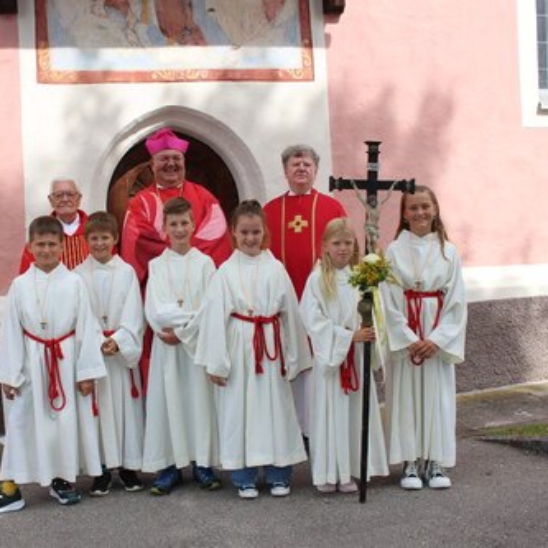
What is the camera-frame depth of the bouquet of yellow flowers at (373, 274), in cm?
532.0
